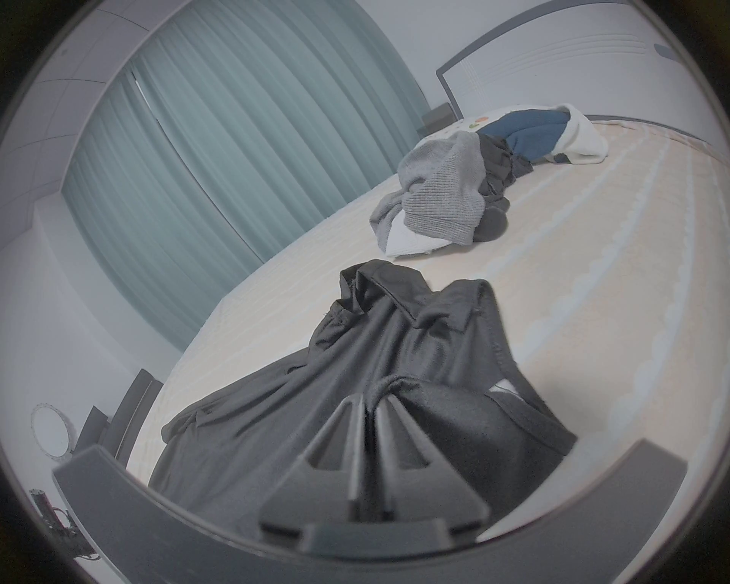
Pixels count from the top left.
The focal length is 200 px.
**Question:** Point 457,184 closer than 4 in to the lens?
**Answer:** No.

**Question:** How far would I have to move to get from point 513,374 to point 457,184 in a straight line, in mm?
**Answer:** Roughly 188 mm.

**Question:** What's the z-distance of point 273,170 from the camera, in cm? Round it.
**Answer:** Roughly 114 cm.

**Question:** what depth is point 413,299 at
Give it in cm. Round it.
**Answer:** Roughly 16 cm.

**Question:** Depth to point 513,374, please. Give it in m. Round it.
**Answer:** Roughly 0.09 m.

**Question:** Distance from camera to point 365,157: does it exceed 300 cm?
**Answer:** No.

